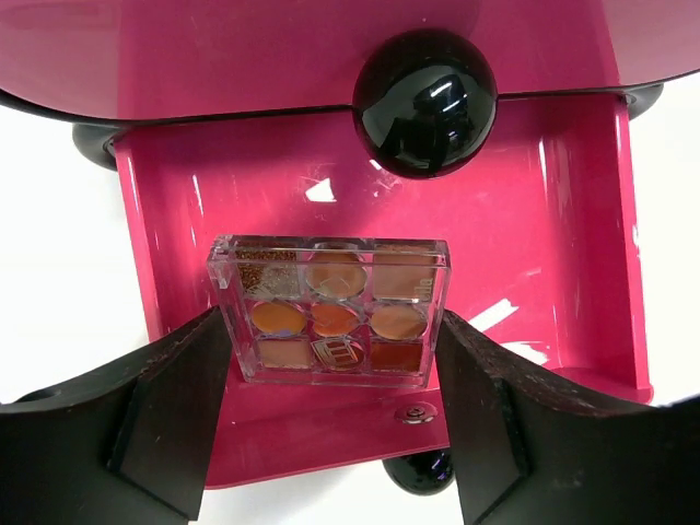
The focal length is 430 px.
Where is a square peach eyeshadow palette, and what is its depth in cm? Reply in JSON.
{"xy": [324, 311], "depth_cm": 12.4}
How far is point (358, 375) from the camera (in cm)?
14.2
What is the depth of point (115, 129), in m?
0.122
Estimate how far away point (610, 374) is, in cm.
16.9
